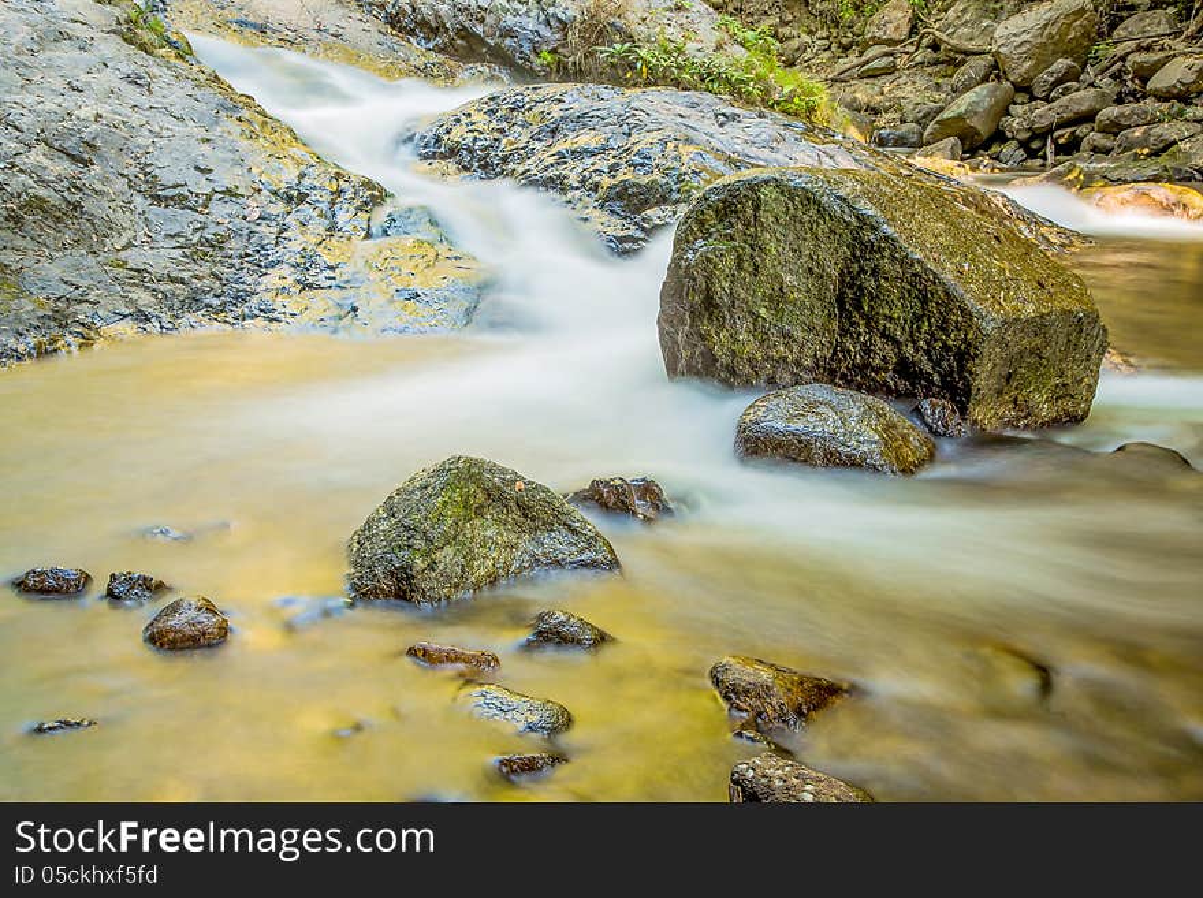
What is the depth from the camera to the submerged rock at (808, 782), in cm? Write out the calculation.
Edges: (729, 798), (872, 798)
Real span across the line of sight ~ 29.1 cm
Span in the image = 872 - 729 = 143 px
Focal length ~ 950 px
Depth = focal length * real span / span in the image = 950 * 29.1 / 143 = 193.3 cm
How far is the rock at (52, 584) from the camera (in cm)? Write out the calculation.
Edges: (11, 582), (92, 582)
Real span across the line of sight ~ 23.4 cm
Span in the image = 92 - 11 = 81 px
Depth = focal length * real span / span in the image = 950 * 23.4 / 81 = 274.4 cm
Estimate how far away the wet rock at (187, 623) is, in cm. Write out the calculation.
Edges: (142, 631), (230, 626)
Real span across the line of sight ~ 23.2 cm
Span in the image = sqrt((230 - 142)**2 + (631 - 626)**2) = 88 px
Depth = focal length * real span / span in the image = 950 * 23.2 / 88 = 250.5 cm
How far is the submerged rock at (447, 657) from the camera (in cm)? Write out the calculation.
Edges: (405, 651), (501, 663)
Real span across the line of sight ~ 24.9 cm
Span in the image = sqrt((501 - 405)**2 + (663 - 651)**2) = 97 px
Depth = focal length * real span / span in the image = 950 * 24.9 / 97 = 243.9 cm
